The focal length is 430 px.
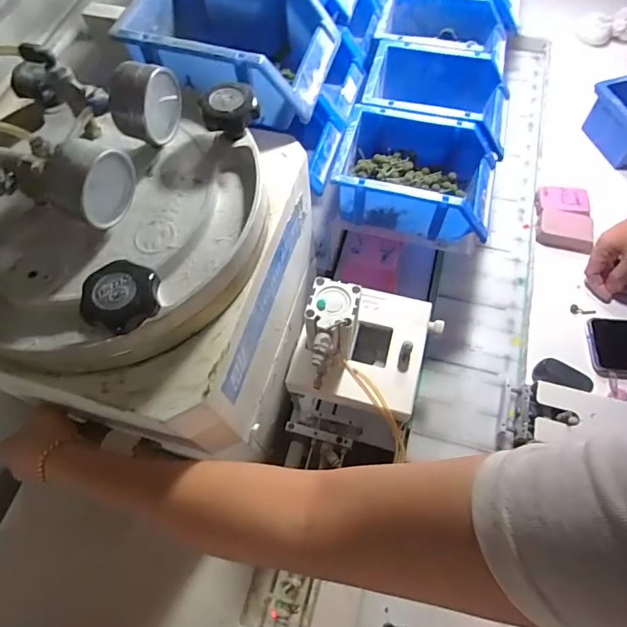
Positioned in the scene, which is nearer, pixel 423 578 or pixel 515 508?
pixel 515 508

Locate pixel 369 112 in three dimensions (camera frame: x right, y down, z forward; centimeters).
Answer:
(6.4, -23.0, 49.8)

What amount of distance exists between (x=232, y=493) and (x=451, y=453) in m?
0.298

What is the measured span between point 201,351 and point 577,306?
50.7 centimetres

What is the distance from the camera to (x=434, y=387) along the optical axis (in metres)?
0.527

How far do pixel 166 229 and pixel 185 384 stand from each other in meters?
0.111

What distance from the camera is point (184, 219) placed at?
31.5cm

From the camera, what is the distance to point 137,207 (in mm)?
322

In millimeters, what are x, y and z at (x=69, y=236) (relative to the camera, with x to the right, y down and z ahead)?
(-177, -56, 315)

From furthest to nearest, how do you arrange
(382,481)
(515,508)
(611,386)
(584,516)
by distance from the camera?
(611,386) → (382,481) → (515,508) → (584,516)

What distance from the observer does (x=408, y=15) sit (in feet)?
2.003

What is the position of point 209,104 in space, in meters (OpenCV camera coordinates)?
(-0.077, -0.155, 0.323)

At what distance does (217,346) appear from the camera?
1.018ft

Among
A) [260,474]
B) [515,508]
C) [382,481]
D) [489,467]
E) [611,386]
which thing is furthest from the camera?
[611,386]

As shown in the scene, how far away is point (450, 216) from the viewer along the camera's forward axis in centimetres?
45.9

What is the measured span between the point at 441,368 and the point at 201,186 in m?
0.360

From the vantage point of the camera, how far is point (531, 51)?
810 millimetres

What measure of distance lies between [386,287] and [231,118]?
12.74 inches

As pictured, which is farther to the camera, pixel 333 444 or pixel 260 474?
pixel 333 444

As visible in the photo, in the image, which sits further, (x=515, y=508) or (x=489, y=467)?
(x=489, y=467)

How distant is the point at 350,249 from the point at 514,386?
0.902 feet

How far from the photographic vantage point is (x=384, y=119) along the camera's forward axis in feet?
1.641

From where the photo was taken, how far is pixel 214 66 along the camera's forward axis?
373 mm
